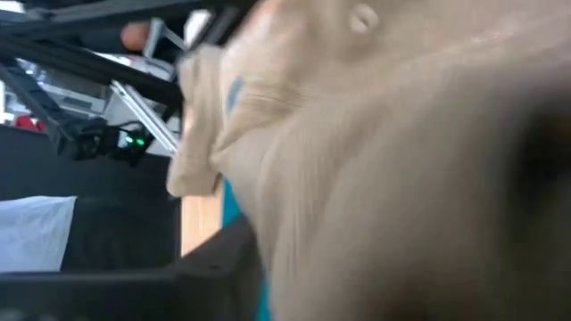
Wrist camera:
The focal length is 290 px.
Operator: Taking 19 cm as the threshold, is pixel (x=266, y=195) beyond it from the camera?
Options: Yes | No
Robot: No
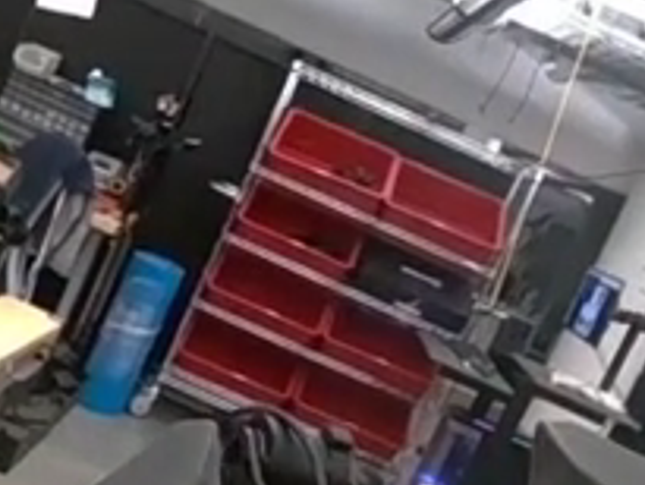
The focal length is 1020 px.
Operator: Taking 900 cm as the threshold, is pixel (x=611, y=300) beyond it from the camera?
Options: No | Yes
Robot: No
